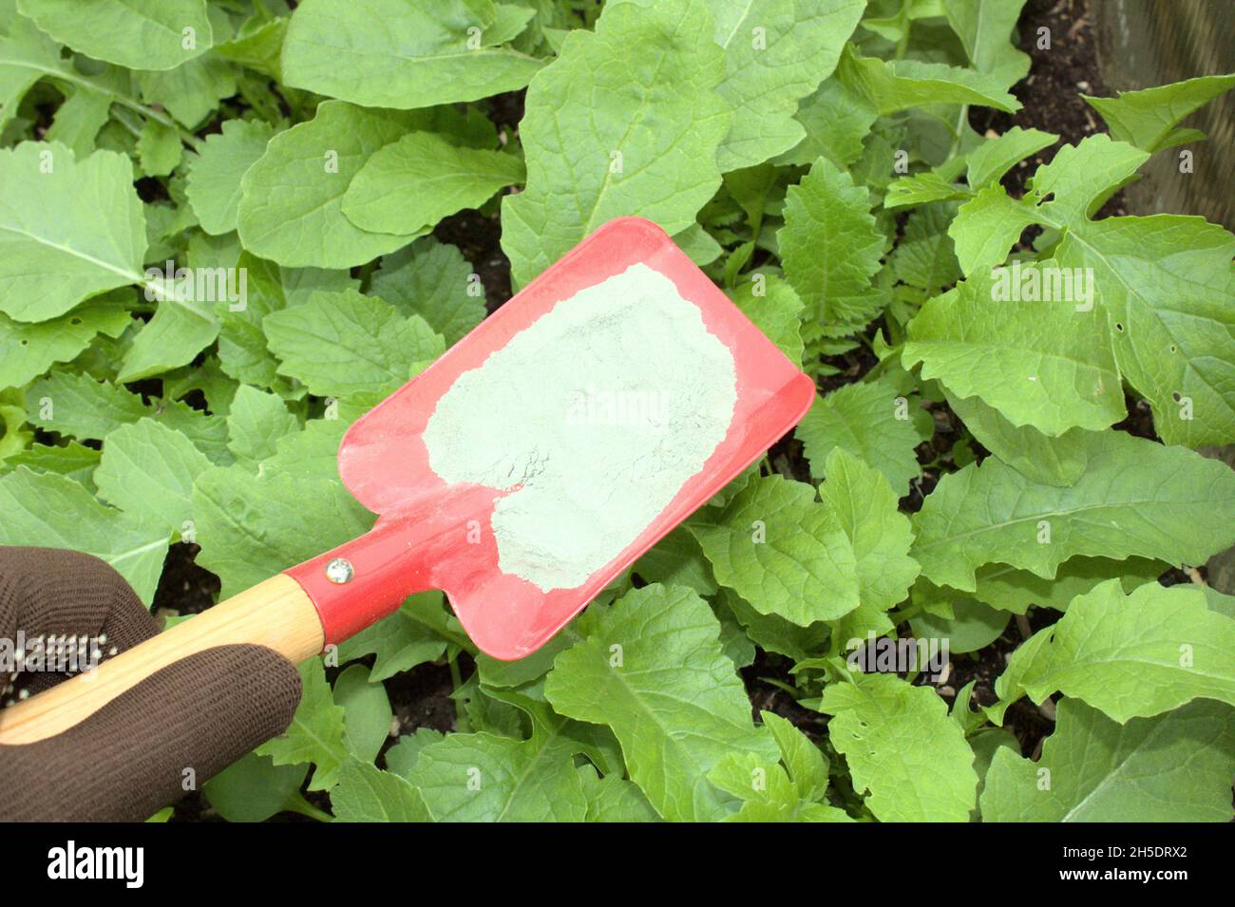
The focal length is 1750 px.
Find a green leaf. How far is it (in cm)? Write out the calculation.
Pixel: (661, 696)
Edges: (614, 605), (723, 812)
Size in the image = sqrt((723 - 614)^2 + (812 - 605)^2) = 234 px
Physical size ≈ 6.1 cm
Depth = focal length * physical size / size in the image = 1750 * 6.1 / 234 = 45.6 cm
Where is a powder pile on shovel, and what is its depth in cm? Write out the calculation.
Pixel: (587, 425)
Edges: (493, 531), (693, 306)
Size in the image = sqrt((693 - 493)^2 + (531 - 306)^2) = 301 px
Physical size ≈ 8.0 cm
Depth = focal length * physical size / size in the image = 1750 * 8.0 / 301 = 46.5 cm
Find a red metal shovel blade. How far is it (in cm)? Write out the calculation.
Pixel: (468, 510)
Edges: (394, 557), (739, 310)
Size in the image = sqrt((739 - 394)^2 + (557 - 310)^2) = 424 px
Physical size ≈ 11.2 cm
Depth = focal length * physical size / size in the image = 1750 * 11.2 / 424 = 46.2 cm
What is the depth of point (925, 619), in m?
0.506
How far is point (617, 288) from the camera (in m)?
0.477
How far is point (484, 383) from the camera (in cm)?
46.8
